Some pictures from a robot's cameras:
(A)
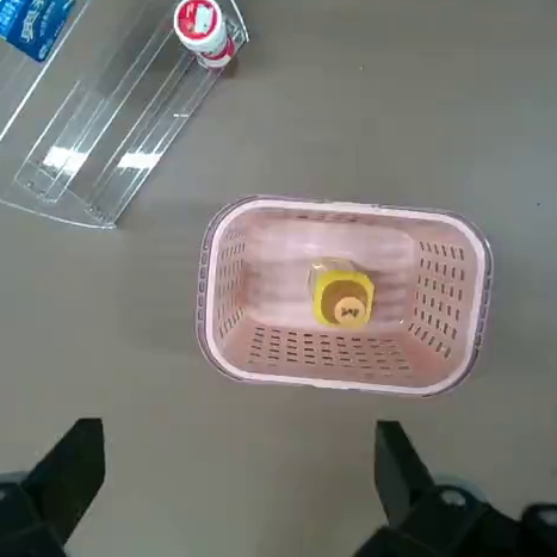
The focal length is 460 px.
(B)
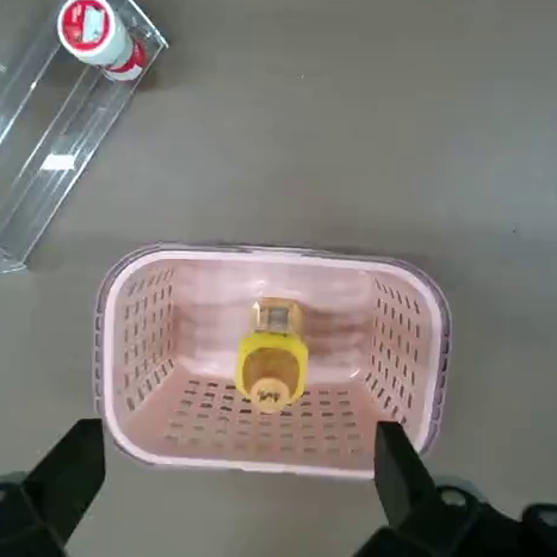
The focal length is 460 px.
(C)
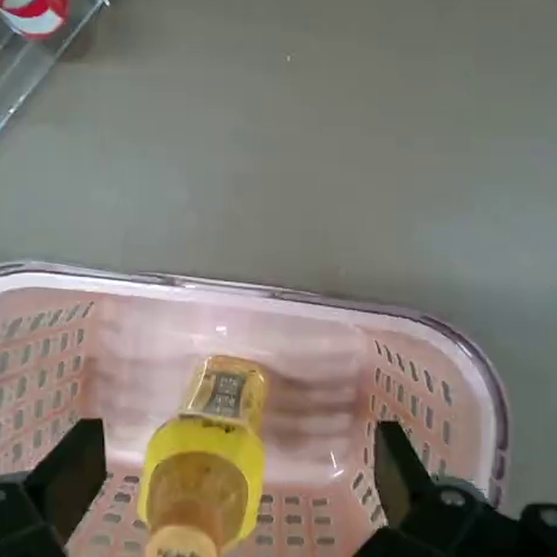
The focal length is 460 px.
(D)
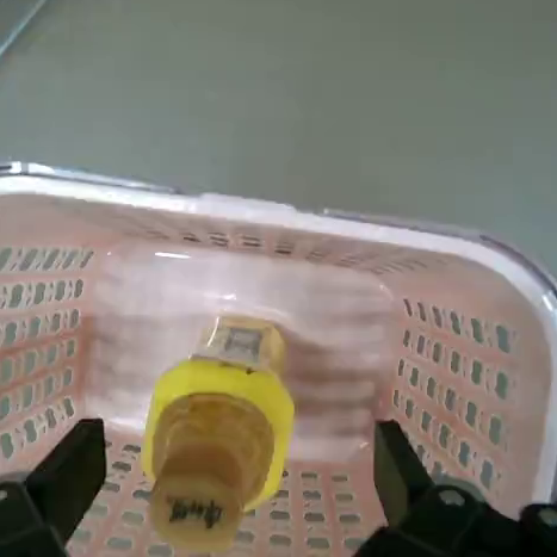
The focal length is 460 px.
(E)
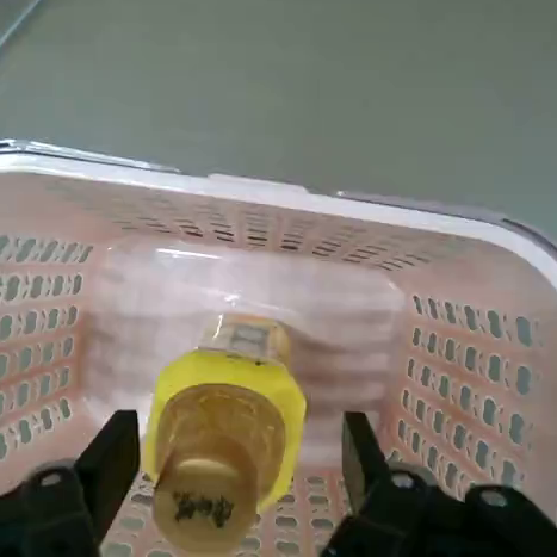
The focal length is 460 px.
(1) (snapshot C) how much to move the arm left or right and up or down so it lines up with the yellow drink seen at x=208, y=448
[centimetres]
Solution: Left by 2.1 centimeters and down by 3.9 centimeters
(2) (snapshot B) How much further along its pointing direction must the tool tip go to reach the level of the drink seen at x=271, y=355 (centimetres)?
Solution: About 21.8 centimeters
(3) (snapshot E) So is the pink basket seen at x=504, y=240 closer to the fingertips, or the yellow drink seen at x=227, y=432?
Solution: The yellow drink
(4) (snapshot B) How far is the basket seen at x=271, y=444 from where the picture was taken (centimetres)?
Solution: About 44.5 centimeters
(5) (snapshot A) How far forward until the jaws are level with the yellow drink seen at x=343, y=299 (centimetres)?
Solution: About 28.0 centimeters
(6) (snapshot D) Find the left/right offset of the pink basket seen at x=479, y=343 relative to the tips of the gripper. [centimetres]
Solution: Right by 11.6 centimeters
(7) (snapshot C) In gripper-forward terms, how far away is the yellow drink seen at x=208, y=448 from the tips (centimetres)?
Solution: About 6.0 centimeters
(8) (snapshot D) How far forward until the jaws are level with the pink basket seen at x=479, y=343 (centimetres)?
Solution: About 8.3 centimeters
